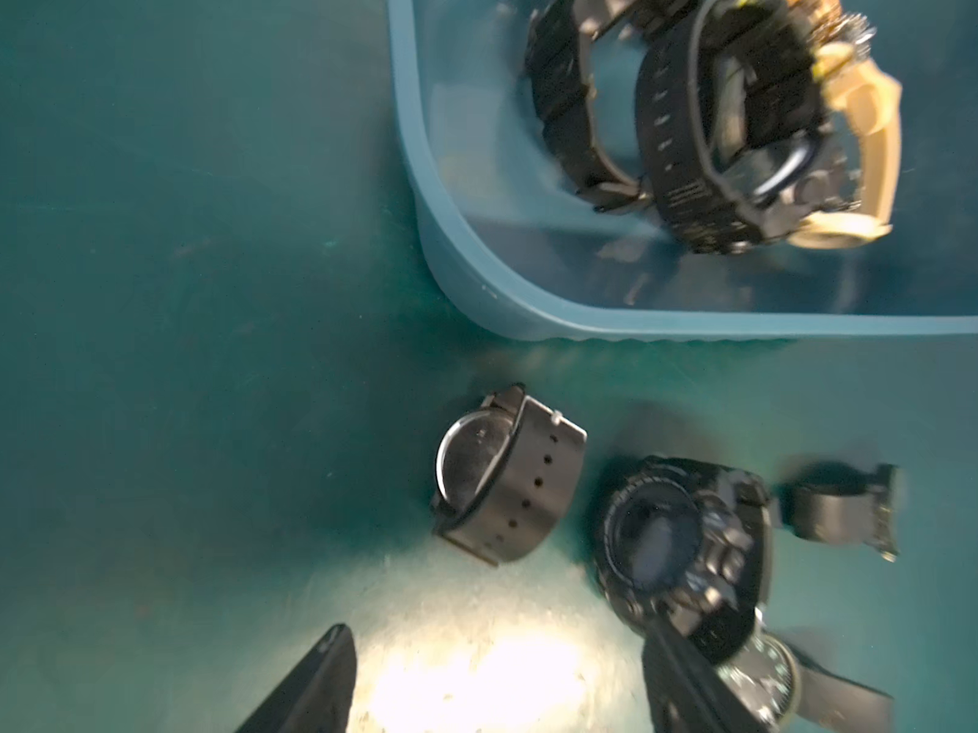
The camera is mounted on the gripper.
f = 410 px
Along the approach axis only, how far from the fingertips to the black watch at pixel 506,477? The black watch at pixel 506,477: 2.3 cm.
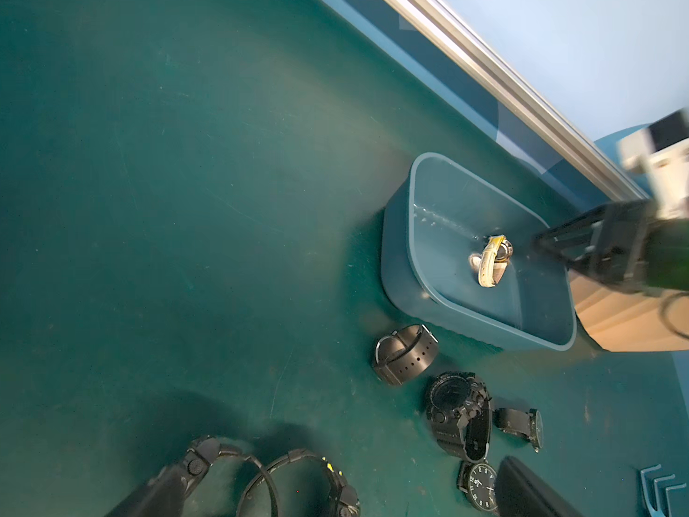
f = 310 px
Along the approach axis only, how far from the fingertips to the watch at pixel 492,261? The watch at pixel 492,261: 27.9 cm.
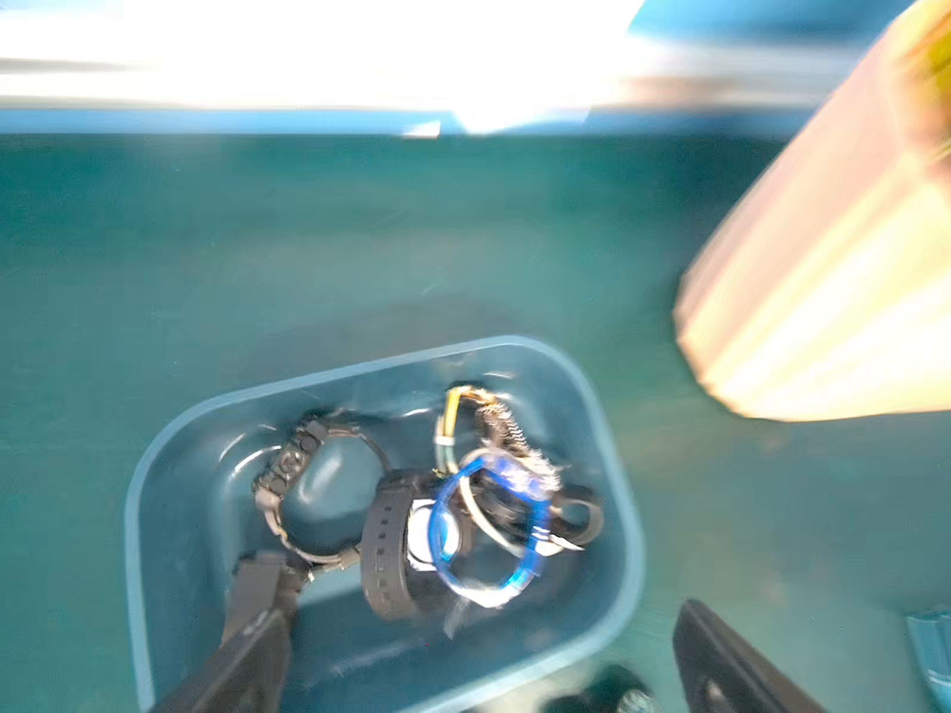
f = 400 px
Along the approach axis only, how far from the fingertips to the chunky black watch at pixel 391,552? The chunky black watch at pixel 391,552: 8.3 cm.
